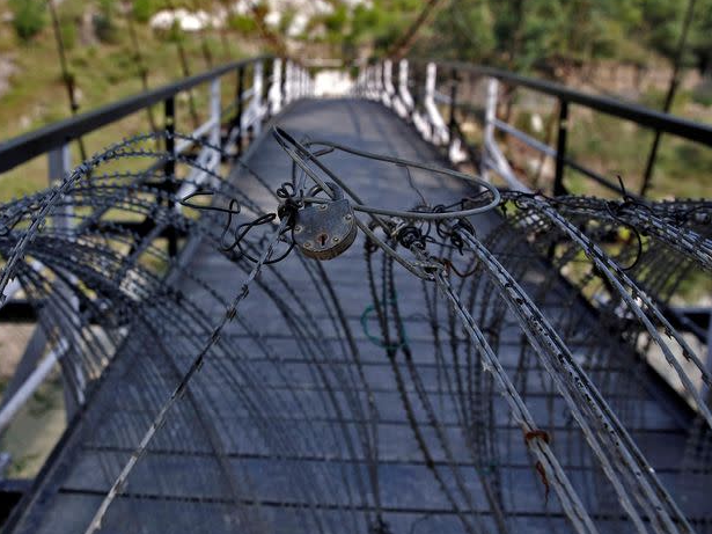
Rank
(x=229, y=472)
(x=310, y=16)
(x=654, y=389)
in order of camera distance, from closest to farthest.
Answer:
(x=229, y=472) → (x=654, y=389) → (x=310, y=16)

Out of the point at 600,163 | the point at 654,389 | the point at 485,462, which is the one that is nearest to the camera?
the point at 485,462

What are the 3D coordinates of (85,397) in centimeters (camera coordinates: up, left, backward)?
(-36, 75, -199)

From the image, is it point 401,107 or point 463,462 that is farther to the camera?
point 401,107

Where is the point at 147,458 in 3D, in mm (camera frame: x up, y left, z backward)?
(-532, 581, -2012)

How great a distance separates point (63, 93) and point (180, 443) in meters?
28.6

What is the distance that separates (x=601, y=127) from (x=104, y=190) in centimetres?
2802

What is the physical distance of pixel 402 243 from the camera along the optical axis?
1.31m

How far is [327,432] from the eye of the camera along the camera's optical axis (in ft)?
7.39

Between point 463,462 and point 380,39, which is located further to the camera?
point 380,39

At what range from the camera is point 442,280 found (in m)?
1.15

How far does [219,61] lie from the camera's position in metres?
26.6

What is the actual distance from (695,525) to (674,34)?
112 feet

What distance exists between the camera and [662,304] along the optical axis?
222cm

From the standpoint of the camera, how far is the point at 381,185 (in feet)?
15.9

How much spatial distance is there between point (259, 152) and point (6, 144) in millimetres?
4397

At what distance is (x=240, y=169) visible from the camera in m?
4.98

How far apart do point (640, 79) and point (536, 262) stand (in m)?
33.1

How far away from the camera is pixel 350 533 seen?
1.83m

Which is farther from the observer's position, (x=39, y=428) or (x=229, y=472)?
(x=39, y=428)

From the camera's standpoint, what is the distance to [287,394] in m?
2.45

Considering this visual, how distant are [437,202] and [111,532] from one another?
9.50 feet

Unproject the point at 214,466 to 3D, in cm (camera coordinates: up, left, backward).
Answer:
(-56, 40, -203)
